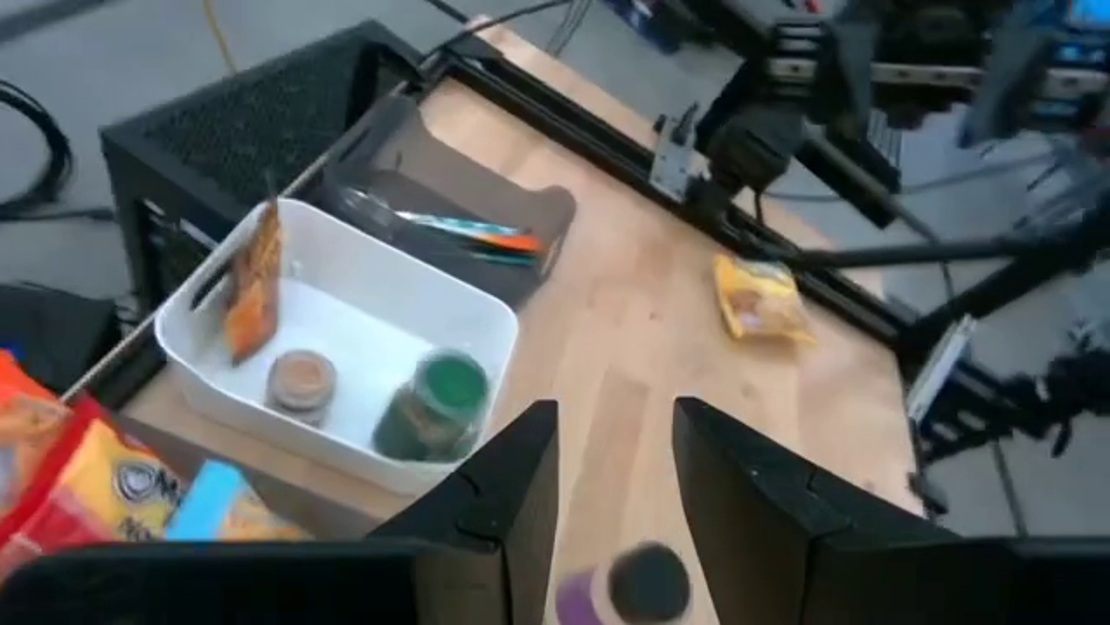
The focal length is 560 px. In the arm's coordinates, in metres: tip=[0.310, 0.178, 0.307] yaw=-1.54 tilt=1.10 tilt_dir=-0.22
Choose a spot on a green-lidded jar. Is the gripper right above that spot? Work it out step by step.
Green-lidded jar: at (448, 386)
Where the gripper would land: below the image
Error right in the image ≈ 0.009 m
Error up in the image ≈ 0.124 m
Image right, in the arm's axes = (cos(yaw), sin(yaw)) = (cos(-1.54), sin(-1.54)) = (0.031, -1.000)
Image up, in the arm's axes = (-sin(yaw), cos(yaw)) = (1.000, 0.031)
Move = error right × image right + error up × image up = 0.009 × (0.031, -1.000) + 0.124 × (1.000, 0.031) = (0.124, -0.005) m
Target = tip + move = (0.310, 0.178) + (0.124, -0.005) = (0.434, 0.173) m
Distance to move = √(0.124² + (-0.005)²) = 0.124 m
Lined up (within 0.02 m)? 0.124 ≥ 0.02, so no
